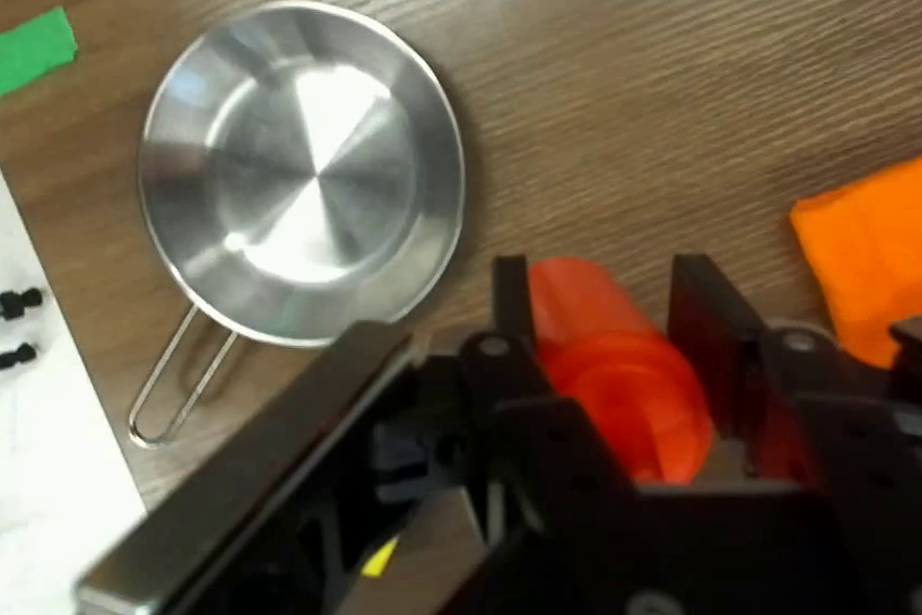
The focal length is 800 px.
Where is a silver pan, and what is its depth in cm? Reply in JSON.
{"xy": [306, 176], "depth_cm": 34.2}
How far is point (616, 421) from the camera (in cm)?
13.2
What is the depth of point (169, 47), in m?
0.346
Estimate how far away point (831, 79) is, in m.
0.307
